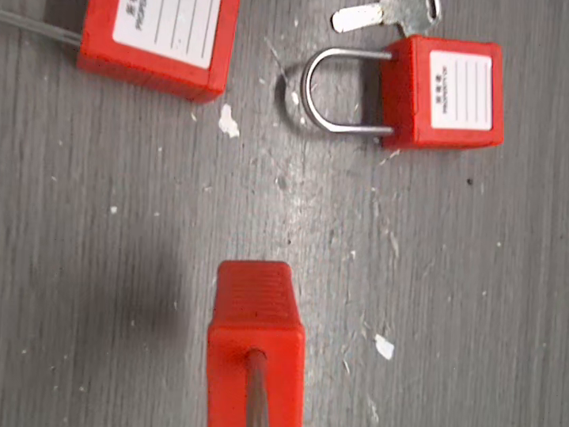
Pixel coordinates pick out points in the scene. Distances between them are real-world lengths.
distance from point [45, 211] to point [218, 196] is roughly 58 mm
The straight-line distance between point [343, 246] and point [540, 132] is 117 mm.
In camera coordinates, point [309, 331] has a depth of 205 mm.
